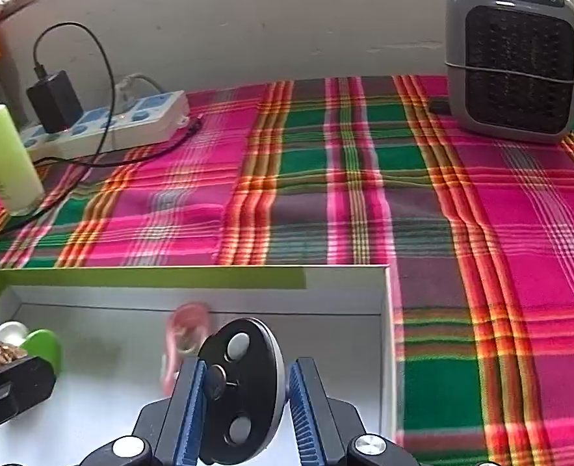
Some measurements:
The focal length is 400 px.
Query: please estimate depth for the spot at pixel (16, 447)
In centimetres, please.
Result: I'd estimate 15.4 centimetres.
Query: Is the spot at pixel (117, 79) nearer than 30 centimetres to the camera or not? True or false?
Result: false
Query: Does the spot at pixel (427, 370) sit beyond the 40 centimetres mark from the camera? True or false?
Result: false
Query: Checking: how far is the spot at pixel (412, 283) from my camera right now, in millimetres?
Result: Roughly 207 millimetres from the viewpoint.
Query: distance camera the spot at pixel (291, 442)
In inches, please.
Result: It's roughly 5.9 inches from the lens.
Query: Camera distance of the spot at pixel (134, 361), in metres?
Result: About 0.191 metres.
